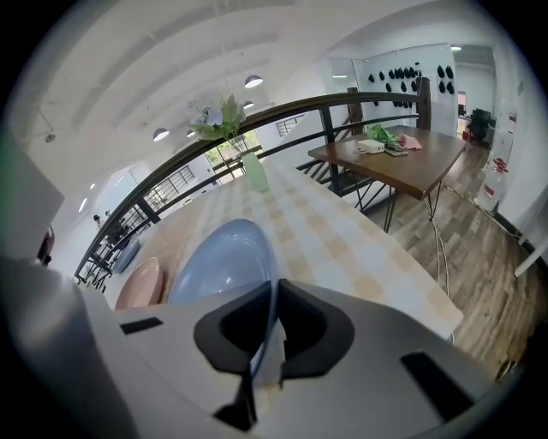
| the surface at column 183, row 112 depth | 3897 mm. |
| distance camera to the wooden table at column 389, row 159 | 351 mm. |
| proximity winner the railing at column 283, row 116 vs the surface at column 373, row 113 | The railing at column 283, row 116. |
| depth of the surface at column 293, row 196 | 336 mm. |
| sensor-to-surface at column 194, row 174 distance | 6804 mm. |
